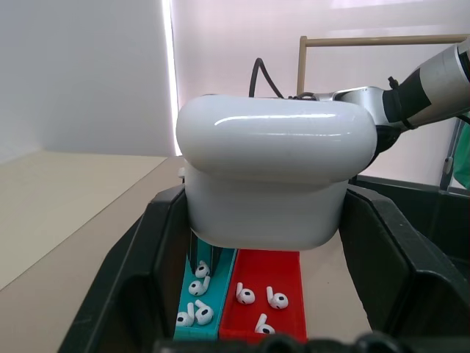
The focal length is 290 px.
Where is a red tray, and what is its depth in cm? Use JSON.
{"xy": [239, 318], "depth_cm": 26.7}
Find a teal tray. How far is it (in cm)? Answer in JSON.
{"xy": [214, 297], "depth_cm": 29.2}
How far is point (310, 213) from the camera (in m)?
0.09
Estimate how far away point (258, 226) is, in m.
0.09
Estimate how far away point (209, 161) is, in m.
0.08
